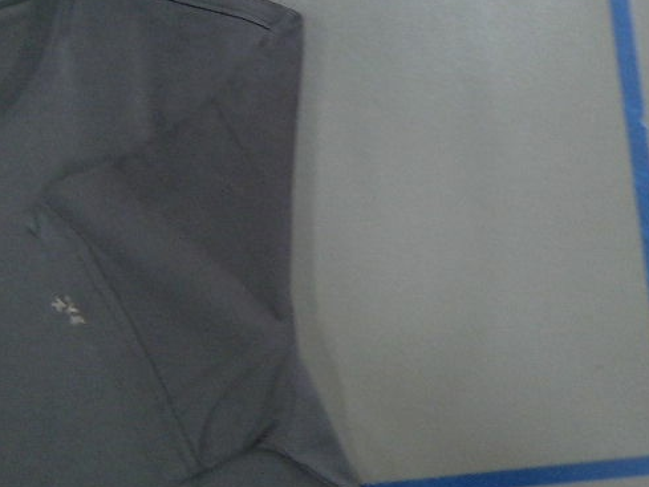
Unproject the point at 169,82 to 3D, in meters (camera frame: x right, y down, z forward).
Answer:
(-0.087, -0.090, 0.342)

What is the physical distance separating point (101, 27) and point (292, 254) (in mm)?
170

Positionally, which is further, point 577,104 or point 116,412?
point 116,412

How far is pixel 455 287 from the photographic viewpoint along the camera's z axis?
0.321m

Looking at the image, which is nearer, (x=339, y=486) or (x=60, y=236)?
(x=339, y=486)

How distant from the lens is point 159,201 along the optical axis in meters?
0.341

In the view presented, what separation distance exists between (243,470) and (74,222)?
0.166 meters

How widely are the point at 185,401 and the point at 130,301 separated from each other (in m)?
0.062

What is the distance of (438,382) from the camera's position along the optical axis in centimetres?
32.3

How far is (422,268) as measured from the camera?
324 mm

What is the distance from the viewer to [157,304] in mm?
340

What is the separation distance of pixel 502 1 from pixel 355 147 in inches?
4.30

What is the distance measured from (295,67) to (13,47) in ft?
0.546

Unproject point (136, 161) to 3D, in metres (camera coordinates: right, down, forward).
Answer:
(-0.105, -0.046, 0.345)

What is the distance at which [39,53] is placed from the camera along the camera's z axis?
353 mm

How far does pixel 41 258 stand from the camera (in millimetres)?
353

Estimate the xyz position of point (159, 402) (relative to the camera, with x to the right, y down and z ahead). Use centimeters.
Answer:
(-8.9, 8.6, 34.1)

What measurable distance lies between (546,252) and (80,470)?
0.280 metres

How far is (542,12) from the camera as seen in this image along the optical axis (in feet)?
1.028

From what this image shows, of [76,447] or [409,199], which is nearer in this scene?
[409,199]

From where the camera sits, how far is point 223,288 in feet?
1.087
